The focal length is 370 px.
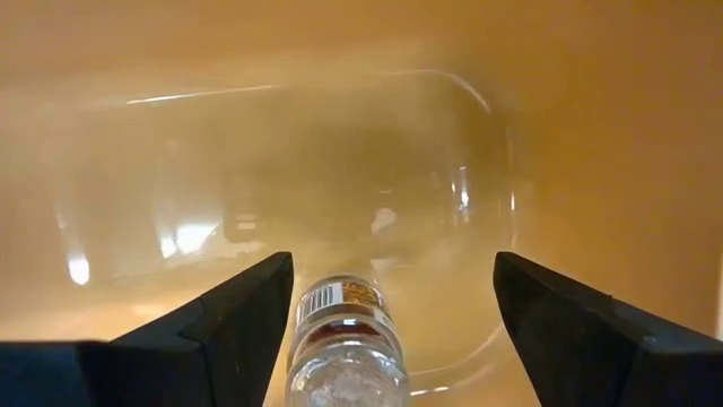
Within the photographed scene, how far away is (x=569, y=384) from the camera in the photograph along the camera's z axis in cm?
7.4

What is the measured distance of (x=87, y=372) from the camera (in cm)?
3.5

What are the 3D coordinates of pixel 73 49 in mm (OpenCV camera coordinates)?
(-97, -53, 122)

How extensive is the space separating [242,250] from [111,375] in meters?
0.115

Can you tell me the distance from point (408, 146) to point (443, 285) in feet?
0.202

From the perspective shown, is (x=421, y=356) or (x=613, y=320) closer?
(x=613, y=320)

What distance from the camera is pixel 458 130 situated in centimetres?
14.2

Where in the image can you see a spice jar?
(343, 338)

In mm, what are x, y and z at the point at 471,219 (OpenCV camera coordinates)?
(44, 5, 151)

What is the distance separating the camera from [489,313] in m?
0.162

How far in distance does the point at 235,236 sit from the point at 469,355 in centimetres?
11.6

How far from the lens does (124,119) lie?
133mm

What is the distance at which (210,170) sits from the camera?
0.141 m

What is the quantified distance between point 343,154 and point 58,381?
116mm

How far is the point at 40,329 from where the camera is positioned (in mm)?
151

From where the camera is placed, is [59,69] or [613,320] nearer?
[613,320]

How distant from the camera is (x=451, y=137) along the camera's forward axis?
143 millimetres

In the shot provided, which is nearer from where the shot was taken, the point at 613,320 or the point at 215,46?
the point at 613,320
